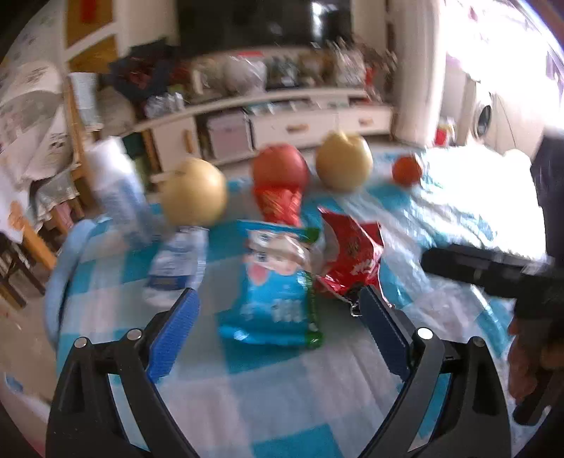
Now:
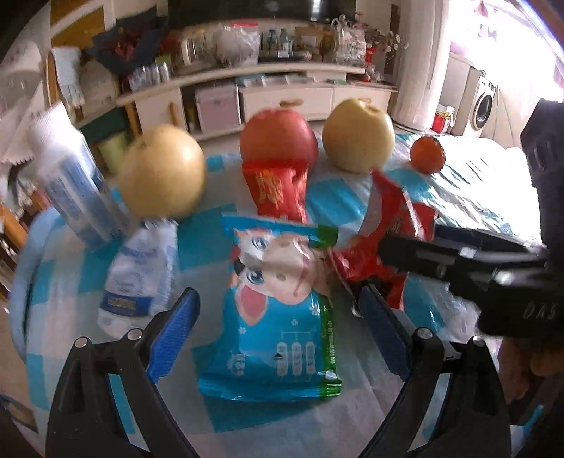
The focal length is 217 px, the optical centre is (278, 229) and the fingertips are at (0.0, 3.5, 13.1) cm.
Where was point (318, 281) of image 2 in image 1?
[304, 263]
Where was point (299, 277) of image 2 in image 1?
[290, 259]
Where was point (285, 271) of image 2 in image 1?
[281, 254]
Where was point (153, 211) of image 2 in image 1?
[187, 220]
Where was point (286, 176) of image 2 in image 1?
[284, 195]
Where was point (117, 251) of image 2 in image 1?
[158, 249]
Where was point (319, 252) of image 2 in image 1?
[306, 244]
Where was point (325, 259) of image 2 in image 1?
[309, 249]
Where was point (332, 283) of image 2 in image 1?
[314, 265]
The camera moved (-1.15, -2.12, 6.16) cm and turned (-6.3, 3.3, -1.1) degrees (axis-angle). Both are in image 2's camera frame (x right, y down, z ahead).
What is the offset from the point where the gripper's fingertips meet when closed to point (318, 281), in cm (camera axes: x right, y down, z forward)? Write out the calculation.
In image 1: (304, 263)
Lens distortion: small
Without the rotation = (304, 263) rotated by (6.3, -3.3, 1.1) degrees = (291, 239)
Shift in y = 239 - 281 = -42 px
Pixels from centre = 239 - 229 = 10 px
Depth = (focal length * move down - pixels from centre * move ahead) / shift = (217 * (-2.12) - 10 * 6.16) / (-42) = (-460.04 - 61.6) / (-42) = -521.64 / (-42) = 12.4 cm
Right of the camera: about 2.4 cm
Down from the camera: about 3.1 cm
Offset = (right, down, depth) - fingertips = (2.4, 3.1, 12.4) - (0.0, 3.5, 13.1) = (2.4, -0.4, -0.7) cm
Between the fingers? maybe
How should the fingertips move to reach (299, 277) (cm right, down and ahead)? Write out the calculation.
In image 1: (290, 259)
Lens distortion: small
Without the rotation = (290, 259) rotated by (6.3, -3.3, 1.1) degrees = (277, 235)
Shift in y = 235 - 277 = -42 px
Pixels from centre = 235 - 229 = 6 px
Depth = (focal length * move down - pixels from centre * move ahead) / shift = (217 * (-2.12) - 6 * 6.16) / (-42) = (-460.04 - 36.96) / (-42) = -497 / (-42) = 11.8 cm
Right of the camera = (x - centre x) * depth / focal length = (299 - 278) * 11.8 / 217 = 1.1 cm
Down from the camera = (y - centre y) * depth / focal length = (277 - 229) * 11.8 / 217 = 2.6 cm
Offset = (right, down, depth) - fingertips = (1.1, 2.6, 11.8) - (0.0, 3.5, 13.1) = (1.1, -0.9, -1.3) cm
Between the fingers? maybe
